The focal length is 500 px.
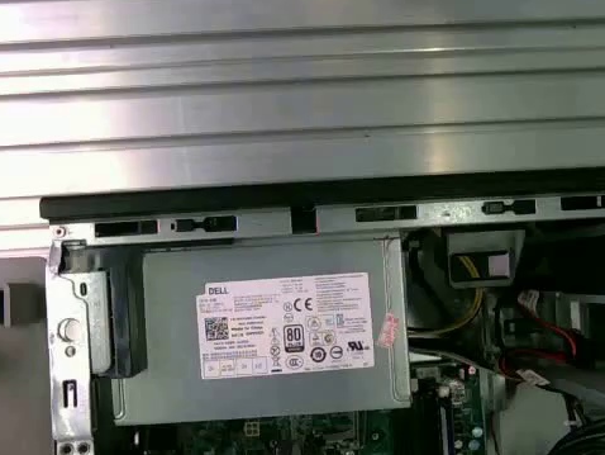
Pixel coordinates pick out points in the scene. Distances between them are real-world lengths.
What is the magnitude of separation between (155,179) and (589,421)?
0.344 metres

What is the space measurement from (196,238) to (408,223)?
92 millimetres

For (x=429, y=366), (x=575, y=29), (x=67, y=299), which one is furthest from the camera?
(x=575, y=29)

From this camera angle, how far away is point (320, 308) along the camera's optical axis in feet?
0.733

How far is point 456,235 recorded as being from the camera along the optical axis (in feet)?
0.764

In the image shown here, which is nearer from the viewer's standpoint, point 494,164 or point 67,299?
point 67,299

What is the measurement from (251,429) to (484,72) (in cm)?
32.7

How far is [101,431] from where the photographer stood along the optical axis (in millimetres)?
202

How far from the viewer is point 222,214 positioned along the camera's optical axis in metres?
0.215

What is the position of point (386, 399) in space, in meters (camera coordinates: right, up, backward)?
(0.038, -0.077, -0.222)

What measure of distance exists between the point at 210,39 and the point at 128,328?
0.879 feet

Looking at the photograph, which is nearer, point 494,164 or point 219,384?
point 219,384

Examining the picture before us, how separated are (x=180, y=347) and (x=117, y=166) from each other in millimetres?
211

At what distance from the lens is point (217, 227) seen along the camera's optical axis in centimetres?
21.4

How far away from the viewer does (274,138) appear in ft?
1.288

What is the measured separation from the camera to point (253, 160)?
38.9 cm

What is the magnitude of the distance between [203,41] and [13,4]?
15.1 cm

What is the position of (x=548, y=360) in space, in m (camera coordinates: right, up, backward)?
(0.153, -0.083, -0.314)

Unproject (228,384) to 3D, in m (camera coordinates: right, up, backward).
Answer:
(-0.033, -0.070, -0.217)

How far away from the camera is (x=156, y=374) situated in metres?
0.214

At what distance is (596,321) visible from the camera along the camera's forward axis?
0.373 metres

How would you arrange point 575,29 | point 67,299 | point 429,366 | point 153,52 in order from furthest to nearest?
point 575,29 > point 153,52 > point 429,366 > point 67,299

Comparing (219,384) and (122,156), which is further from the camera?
(122,156)
